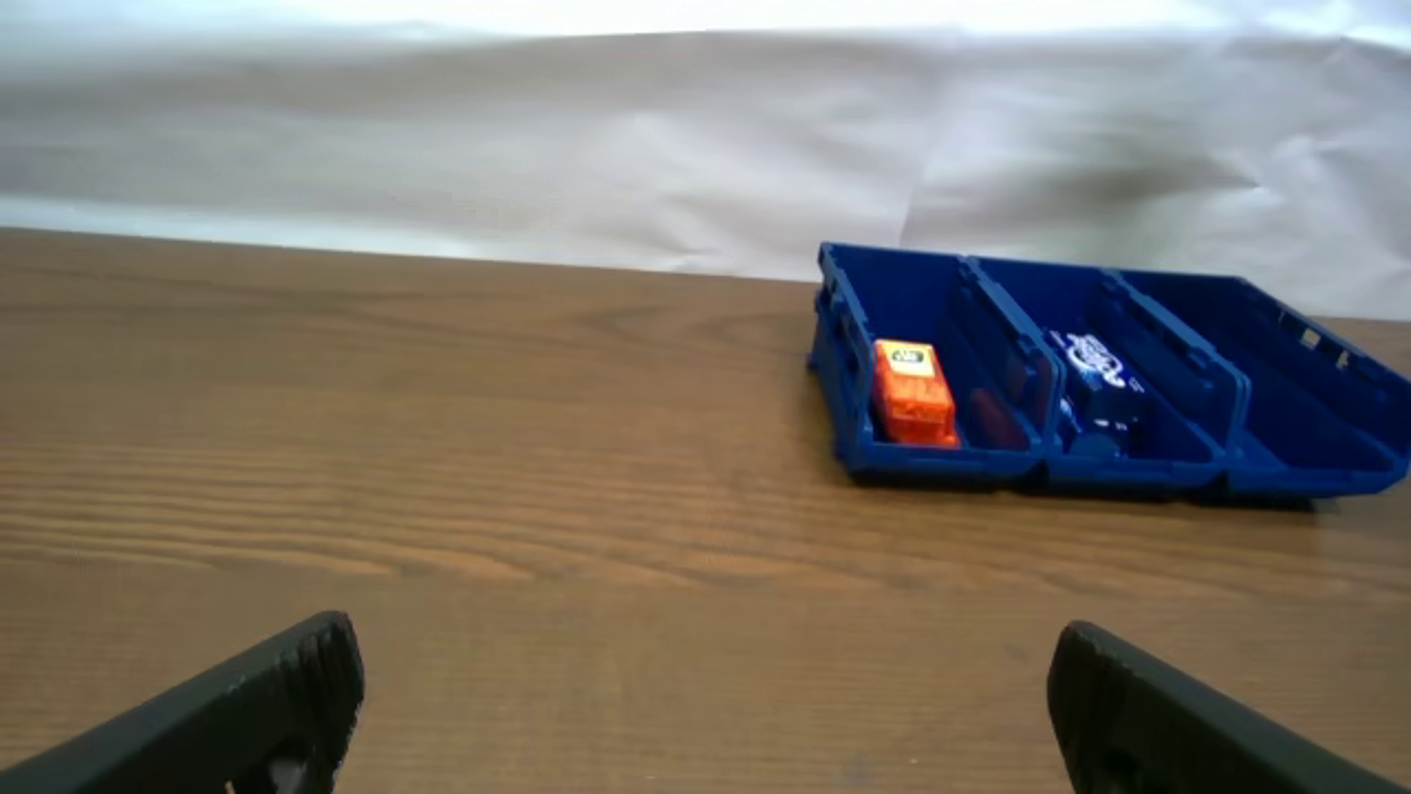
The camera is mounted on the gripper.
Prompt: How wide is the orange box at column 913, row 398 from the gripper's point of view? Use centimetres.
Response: 4.2 centimetres.

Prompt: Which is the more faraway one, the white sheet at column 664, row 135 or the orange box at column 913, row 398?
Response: The white sheet.

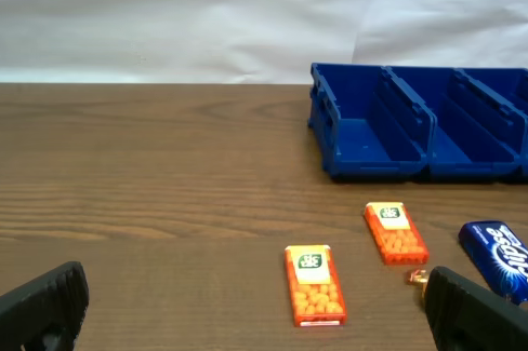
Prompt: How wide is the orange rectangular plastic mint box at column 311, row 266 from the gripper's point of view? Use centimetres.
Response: 3.8 centimetres.

